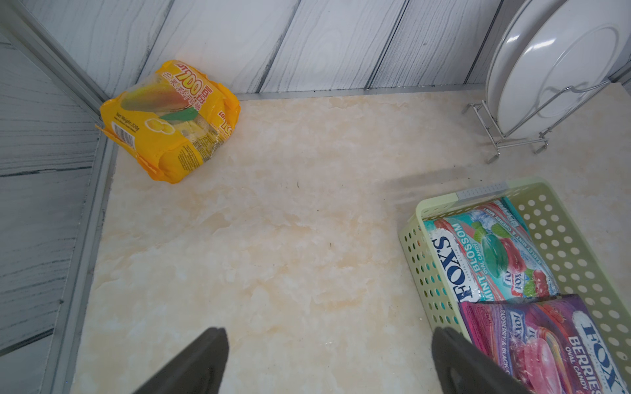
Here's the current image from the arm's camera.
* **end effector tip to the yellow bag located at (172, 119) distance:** 14 in
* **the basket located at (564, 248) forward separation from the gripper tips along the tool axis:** 7 in
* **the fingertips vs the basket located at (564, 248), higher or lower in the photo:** Lower
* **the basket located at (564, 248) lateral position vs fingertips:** Right by 13 in
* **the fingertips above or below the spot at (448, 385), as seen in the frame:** Above
